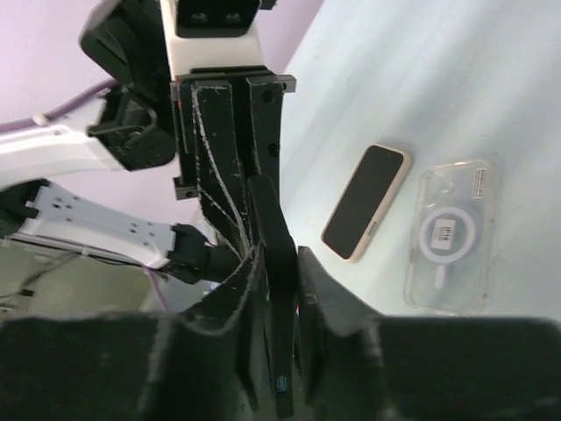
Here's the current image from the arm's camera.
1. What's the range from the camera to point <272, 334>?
About 0.137 m
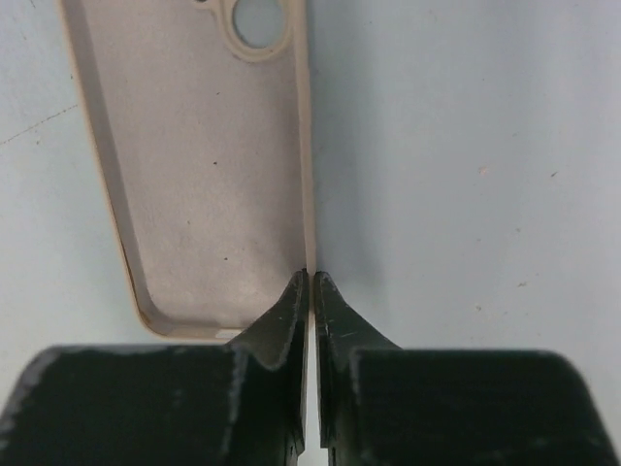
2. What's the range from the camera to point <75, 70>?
About 0.133 m
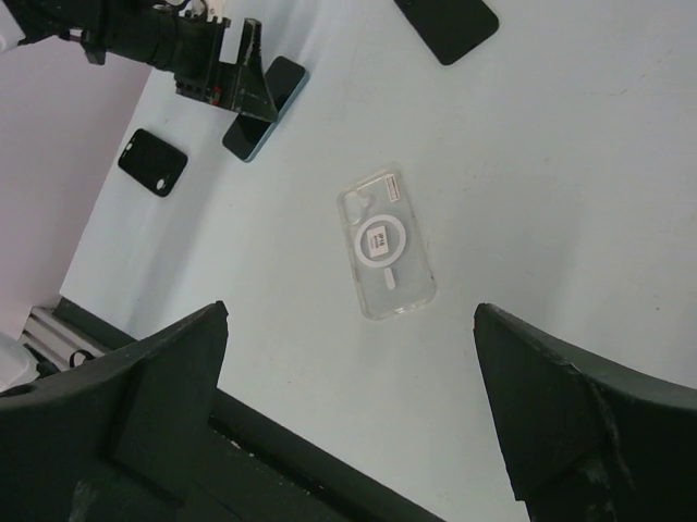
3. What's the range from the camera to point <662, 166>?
About 0.335 m
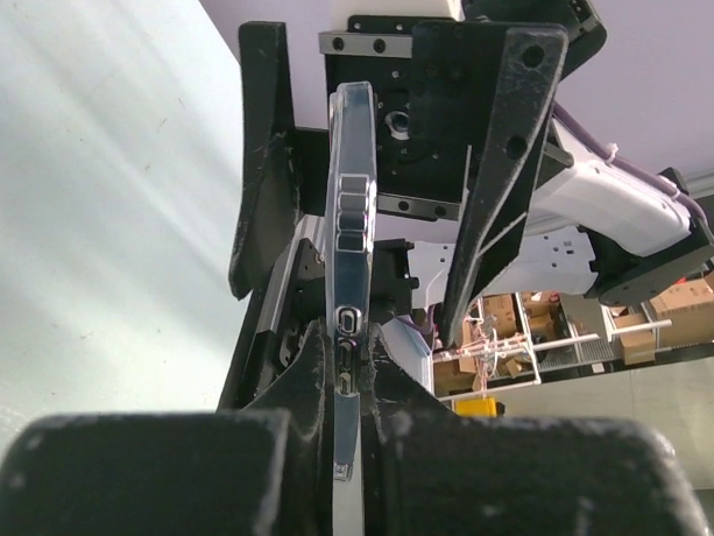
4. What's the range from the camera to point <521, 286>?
About 0.482 m
